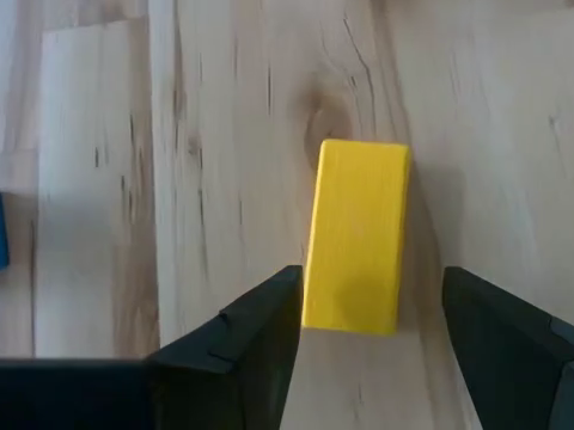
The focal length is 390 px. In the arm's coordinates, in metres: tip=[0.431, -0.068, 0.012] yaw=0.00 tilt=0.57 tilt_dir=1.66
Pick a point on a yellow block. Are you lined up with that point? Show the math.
Yellow block: pixel (354, 237)
Where the gripper would land: (380, 286)
Error right in the image ≈ -0.008 m
Error up in the image ≈ 0.015 m
Image right, in the arm's axes = (cos(yaw), sin(yaw)) = (cos(0.00), sin(0.00)) = (1.000, 0.000)
Image up, in the arm's axes = (-sin(yaw), cos(yaw)) = (0.000, 1.000)
Move = error right × image right + error up × image up = -0.008 × (1.000, 0.000) + 0.015 × (0.000, 1.000) = (-0.008, 0.015) m
Target = tip + move = (0.431, -0.068) + (-0.008, 0.015) = (0.423, -0.053) m
Distance to move = √((-0.008)² + 0.015²) = 0.017 m
Lined up (within 0.02 m)? 0.017 < 0.02, so yes
